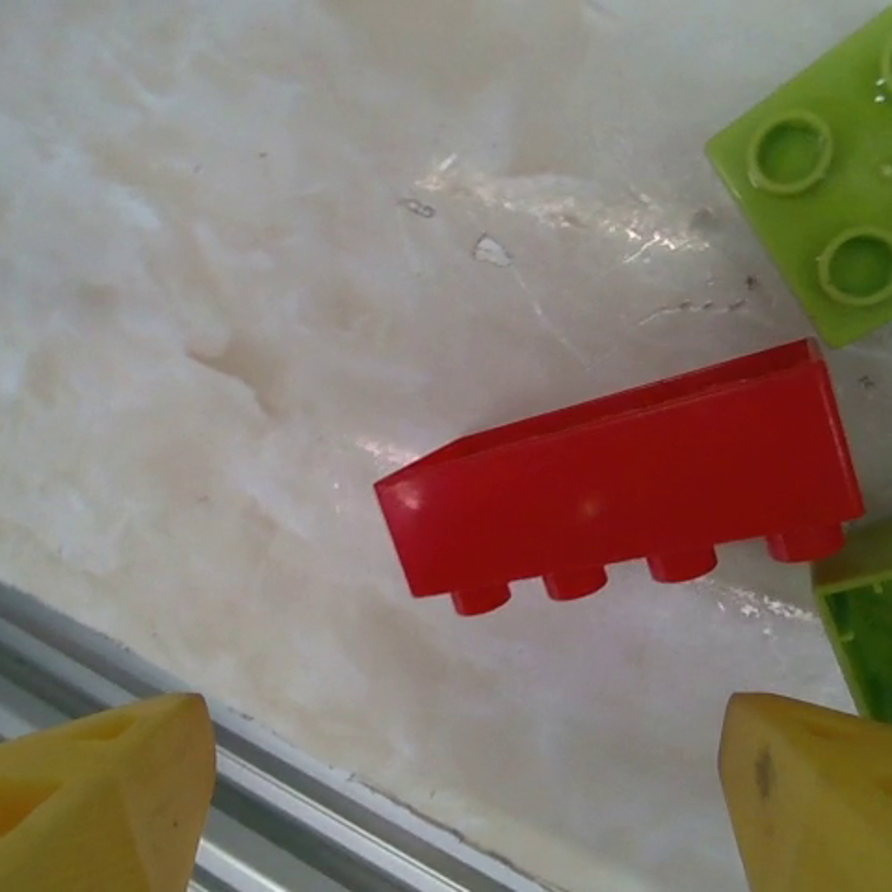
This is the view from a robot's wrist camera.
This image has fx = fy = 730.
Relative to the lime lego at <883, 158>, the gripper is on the left.
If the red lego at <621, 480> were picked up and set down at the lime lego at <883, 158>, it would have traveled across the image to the right.
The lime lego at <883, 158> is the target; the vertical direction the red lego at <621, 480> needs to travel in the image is up.
